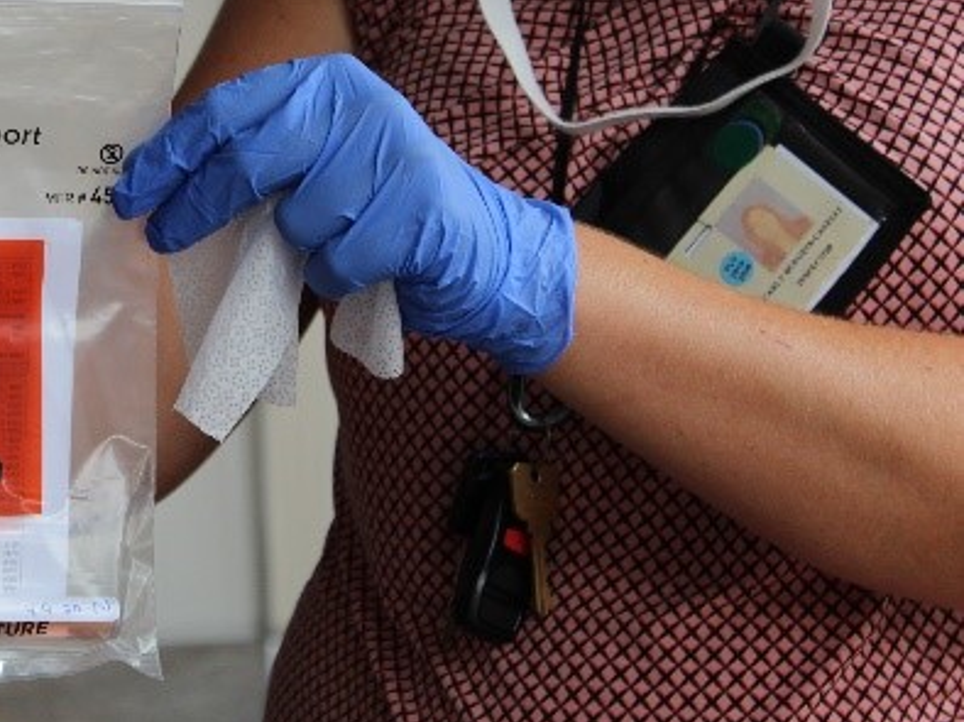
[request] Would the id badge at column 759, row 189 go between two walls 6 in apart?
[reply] Yes.
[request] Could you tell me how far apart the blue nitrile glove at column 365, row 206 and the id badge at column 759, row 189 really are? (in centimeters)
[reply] 20.3 cm.
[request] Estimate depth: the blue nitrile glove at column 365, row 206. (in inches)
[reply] 43.7 in.
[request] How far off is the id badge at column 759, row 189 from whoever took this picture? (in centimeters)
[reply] 122.1 cm.
